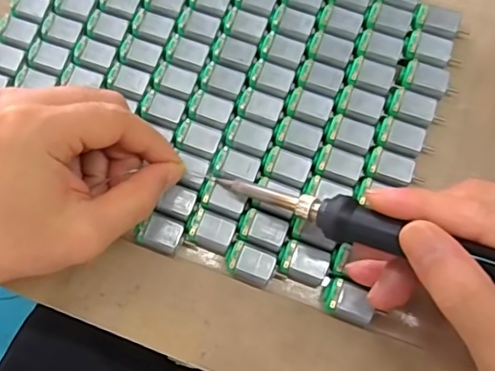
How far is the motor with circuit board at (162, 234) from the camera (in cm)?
30.8
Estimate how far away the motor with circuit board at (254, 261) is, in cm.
30.0
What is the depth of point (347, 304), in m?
0.286
